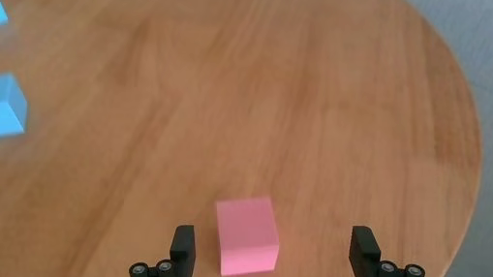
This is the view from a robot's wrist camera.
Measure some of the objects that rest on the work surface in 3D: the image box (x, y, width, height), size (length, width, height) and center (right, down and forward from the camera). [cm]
pink cube: [216, 198, 63, 78], [3.1, 2.9, 3.0], [0.0, 5.6, 21.1] cm

